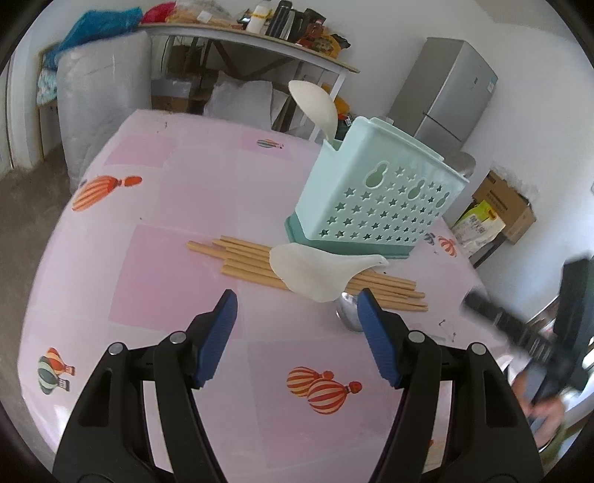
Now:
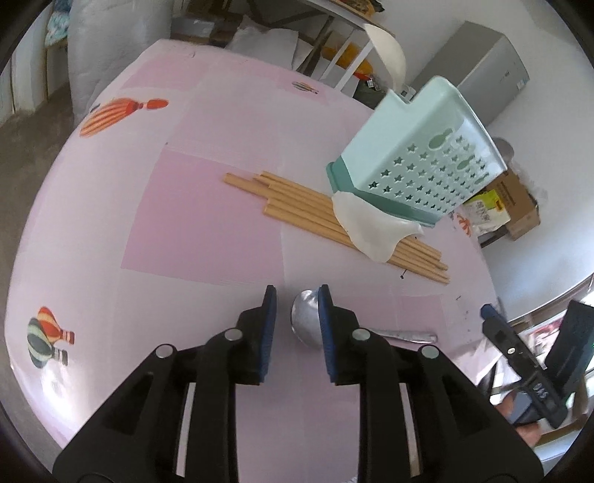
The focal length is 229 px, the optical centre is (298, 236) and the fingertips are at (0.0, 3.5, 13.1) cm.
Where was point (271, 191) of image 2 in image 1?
[227, 252]
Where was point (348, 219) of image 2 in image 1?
[285, 269]
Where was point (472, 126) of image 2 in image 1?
[411, 154]
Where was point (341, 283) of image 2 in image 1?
[294, 328]
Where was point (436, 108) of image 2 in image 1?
[362, 148]
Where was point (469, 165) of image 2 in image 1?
[422, 191]
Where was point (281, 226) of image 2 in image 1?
[237, 282]
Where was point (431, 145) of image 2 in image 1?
[369, 184]
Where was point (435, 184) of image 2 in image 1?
[391, 218]
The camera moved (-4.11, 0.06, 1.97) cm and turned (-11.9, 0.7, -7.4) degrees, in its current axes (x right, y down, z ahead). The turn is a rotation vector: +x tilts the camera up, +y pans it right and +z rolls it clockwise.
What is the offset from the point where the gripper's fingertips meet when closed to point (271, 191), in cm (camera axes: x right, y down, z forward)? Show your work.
Match in image 1: (227, 252)
Lens distortion: small
With the camera's turn undone = (227, 252) rotated by (11.9, -0.7, 7.4) degrees = (225, 195)
Disparity in x = 225 - 271 = -46 px
Pixels from centre = 225 - 298 = -73 px
Depth = (focal length * move right - pixels from centre * move ahead) / disparity = (229 * (-4.11) - (-73) * 1.97) / (-46) = (-941.19 - (-143.81)) / (-46) = -797.38 / (-46) = 17.3 cm
Right of the camera = (x - centre x) * depth / focal length = (271 - 298) * 17.3 / 229 = -2.0 cm
Down from the camera = (y - centre y) * depth / focal length = (191 - 236) * 17.3 / 229 = -3.4 cm
Offset = (right, down, depth) - fingertips = (-2.0, -3.4, 17.3) - (0.0, 3.5, 13.1) = (-2.0, -6.9, 4.2) cm
If I closed now, would that point be between the fingertips? no
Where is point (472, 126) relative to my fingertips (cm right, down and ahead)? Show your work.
Match in image 1: (411, 154)
Lens distortion: too large to triangulate
Depth by eye ~ 12.7 cm
Right of the camera ~ 14.0 cm
Down from the camera ~ -8.8 cm
Offset = (right, down, depth) - fingertips = (14.0, -8.8, 12.7) - (0.0, 3.5, 13.1) = (14.0, -12.3, -0.4) cm
If I closed now, would that point be between the fingertips? no
